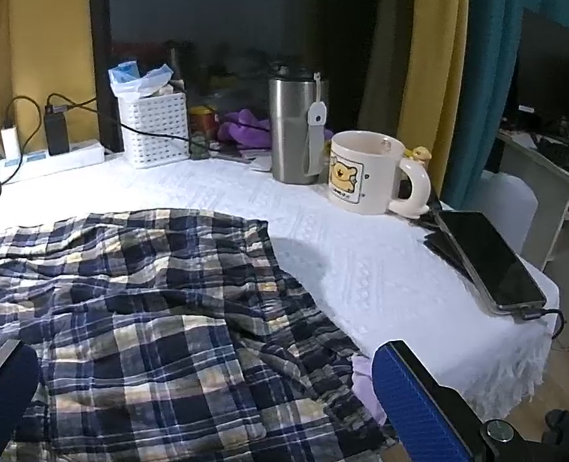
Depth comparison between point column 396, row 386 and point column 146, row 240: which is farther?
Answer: Point column 146, row 240 sits farther back.
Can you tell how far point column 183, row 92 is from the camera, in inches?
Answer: Depth: 22.9 inches.
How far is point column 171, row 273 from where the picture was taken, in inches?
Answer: Depth: 13.3 inches.
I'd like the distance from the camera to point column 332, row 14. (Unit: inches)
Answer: 29.9 inches or so.
